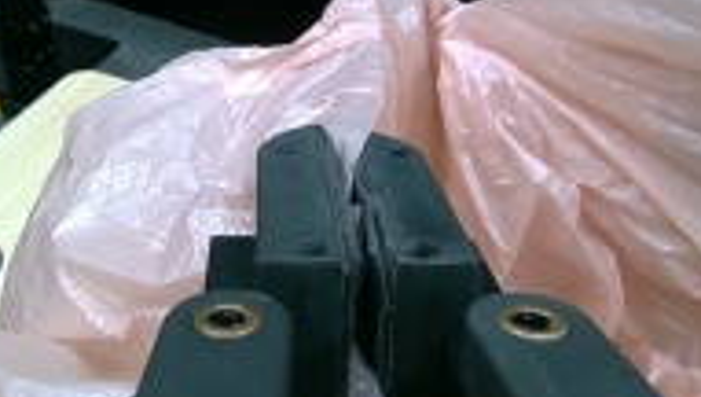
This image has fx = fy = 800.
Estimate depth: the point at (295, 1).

148.1 cm

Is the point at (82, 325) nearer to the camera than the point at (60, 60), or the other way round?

the point at (82, 325)

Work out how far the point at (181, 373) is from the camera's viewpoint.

6.5 cm

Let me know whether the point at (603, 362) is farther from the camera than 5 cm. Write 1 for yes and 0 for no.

1

